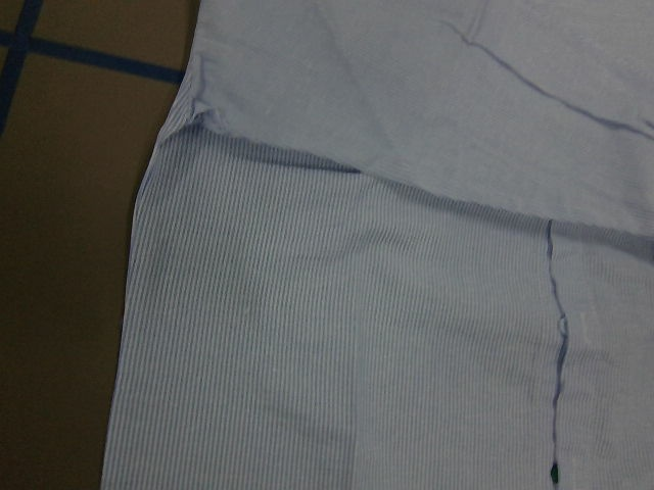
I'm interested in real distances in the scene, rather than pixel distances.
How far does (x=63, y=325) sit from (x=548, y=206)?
303 mm

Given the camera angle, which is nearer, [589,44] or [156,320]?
[156,320]

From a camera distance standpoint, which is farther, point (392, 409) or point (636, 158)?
point (636, 158)

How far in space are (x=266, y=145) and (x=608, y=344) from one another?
0.848 ft

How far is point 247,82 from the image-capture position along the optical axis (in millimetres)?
293

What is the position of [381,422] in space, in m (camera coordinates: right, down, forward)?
(0.031, 0.101, 0.275)

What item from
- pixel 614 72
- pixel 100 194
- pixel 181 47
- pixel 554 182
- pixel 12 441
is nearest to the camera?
pixel 12 441

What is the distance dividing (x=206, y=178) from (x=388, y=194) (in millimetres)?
113

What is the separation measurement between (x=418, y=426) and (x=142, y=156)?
8.88 inches

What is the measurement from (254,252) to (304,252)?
0.029m

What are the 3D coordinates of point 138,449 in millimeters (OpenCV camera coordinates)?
(-98, 105, 246)

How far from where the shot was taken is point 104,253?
263mm

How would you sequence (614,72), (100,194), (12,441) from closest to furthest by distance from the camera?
(12,441) → (100,194) → (614,72)

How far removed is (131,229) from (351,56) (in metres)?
0.179

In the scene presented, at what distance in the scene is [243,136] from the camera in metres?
0.283

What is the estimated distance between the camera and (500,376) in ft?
0.970

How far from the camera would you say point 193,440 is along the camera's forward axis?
0.253 m

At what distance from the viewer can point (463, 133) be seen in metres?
0.317

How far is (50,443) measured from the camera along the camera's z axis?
0.240 m

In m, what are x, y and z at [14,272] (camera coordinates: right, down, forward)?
(-0.165, 0.013, 0.250)

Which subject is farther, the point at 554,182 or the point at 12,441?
the point at 554,182

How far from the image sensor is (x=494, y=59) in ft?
1.106

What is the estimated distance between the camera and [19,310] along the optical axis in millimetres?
248
